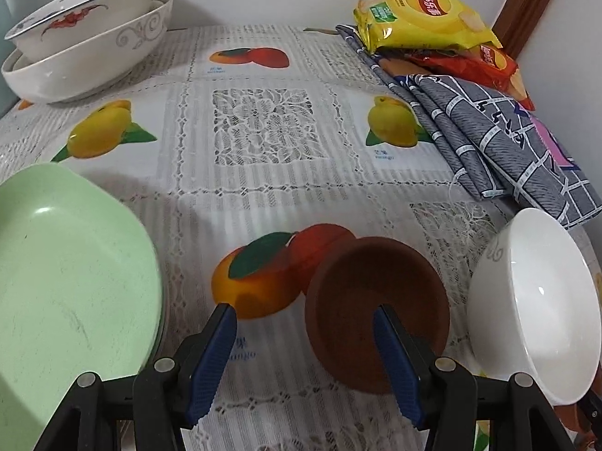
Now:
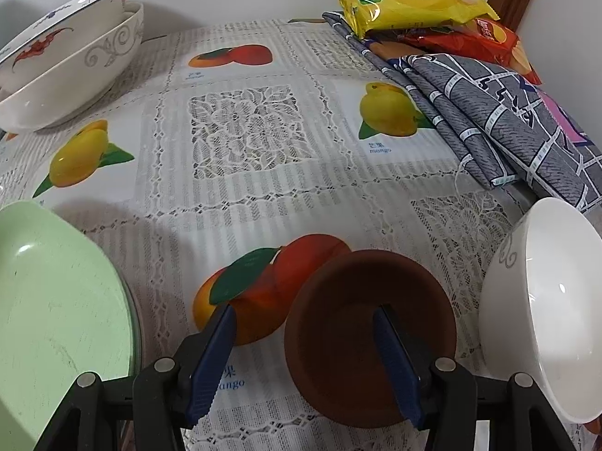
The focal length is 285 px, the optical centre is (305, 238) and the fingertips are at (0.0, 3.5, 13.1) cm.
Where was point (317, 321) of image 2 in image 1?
[329, 297]
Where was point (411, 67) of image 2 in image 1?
[417, 85]
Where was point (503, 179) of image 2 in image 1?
[492, 192]
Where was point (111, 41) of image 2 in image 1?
[142, 25]
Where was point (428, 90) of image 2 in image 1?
[431, 108]
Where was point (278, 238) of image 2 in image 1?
[293, 224]
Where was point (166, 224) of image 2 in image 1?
[187, 202]
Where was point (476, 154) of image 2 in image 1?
[470, 168]
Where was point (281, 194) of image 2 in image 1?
[296, 186]
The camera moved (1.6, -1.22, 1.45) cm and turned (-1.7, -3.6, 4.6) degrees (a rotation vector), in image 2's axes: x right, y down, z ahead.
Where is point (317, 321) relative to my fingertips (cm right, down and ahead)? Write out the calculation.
Match in image 1: (329, 297)
Lens distortion: small
With the camera's turn undone = (329, 297) rotated by (1.7, 3.6, -4.6) degrees = (351, 286)
Parallax in y = 286 - 321 = -35 px
Pixels from centre = 286 - 238 = 48 px
Depth = (focal length · move down - pixels from centre · move ahead) / parallax = (285 · (-1.22) - 48 · 1.45) / (-35) = (-347.7 - 69.6) / (-35) = -417.3 / (-35) = 11.9 cm
Right of the camera = (x - centre x) · depth / focal length = (317 - 305) · 11.9 / 285 = 0.5 cm
Down from the camera = (y - centre y) · depth / focal length = (321 - 238) · 11.9 / 285 = 3.5 cm
From the fingertips = (right, down, depth) - fingertips = (0.5, 3.5, 11.9) - (0.0, 3.5, 13.1) = (0.5, 0.0, -1.2) cm
Between the fingers? yes
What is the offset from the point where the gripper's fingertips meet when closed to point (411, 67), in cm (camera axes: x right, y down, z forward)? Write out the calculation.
Match in image 1: (417, 85)
Lens distortion: too large to triangulate
Depth by eye ≈ 20.4 cm
Right of the camera ≈ 9.3 cm
Down from the camera ≈ -15.0 cm
From the fingertips = (right, down, depth) - fingertips = (9.3, -15.0, 20.4) - (0.0, 3.5, 13.1) = (9.3, -18.5, 7.3) cm
Between the fingers? no
